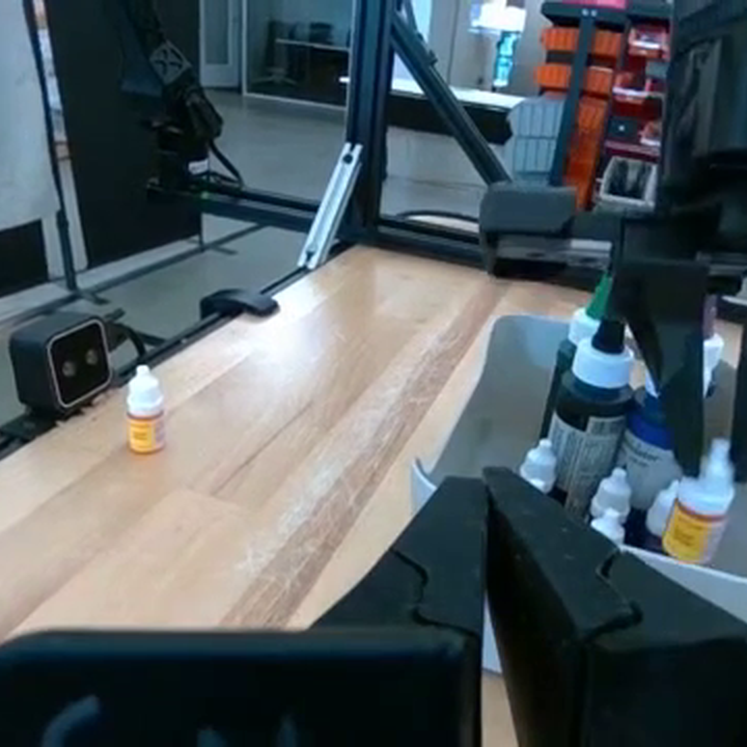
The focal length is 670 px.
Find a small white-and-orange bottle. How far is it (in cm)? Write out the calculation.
Position in the image: (144, 386)
Opposite edges: (146, 366), (146, 453)
Size in pixels = 453 - 366 = 87 px
Physical size ≈ 4.8 cm
Distance from the camera = focal length × physical size / size in pixels = 670 × 4.8 / 87 = 37.0 cm
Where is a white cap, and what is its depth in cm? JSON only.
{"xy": [540, 463], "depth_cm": 32.3}
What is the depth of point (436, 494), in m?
0.094
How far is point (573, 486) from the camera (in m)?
0.330
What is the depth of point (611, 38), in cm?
227.5
